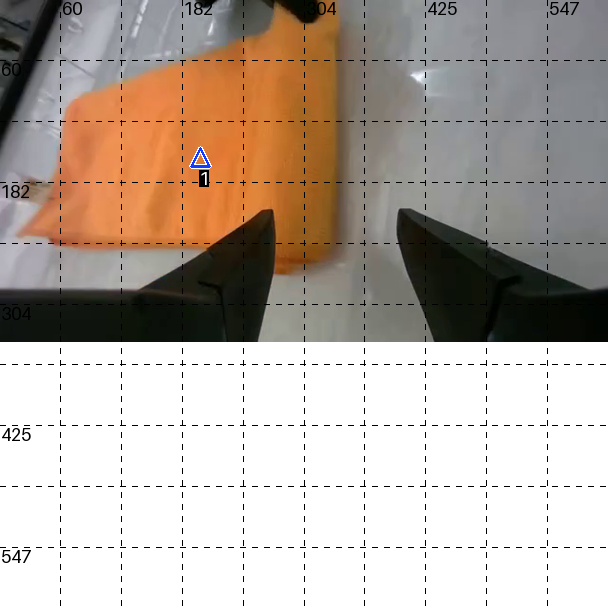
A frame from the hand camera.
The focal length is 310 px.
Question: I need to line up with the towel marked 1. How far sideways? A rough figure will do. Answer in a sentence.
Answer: Seen from the wrist camera, the towel marked 1 is offset from the fingertips by 8 cm to the left.

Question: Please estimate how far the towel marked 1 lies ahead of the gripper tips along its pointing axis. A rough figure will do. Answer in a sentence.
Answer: The forward distance from the fingertips along the approach axis to the towel marked 1 is 11 cm.

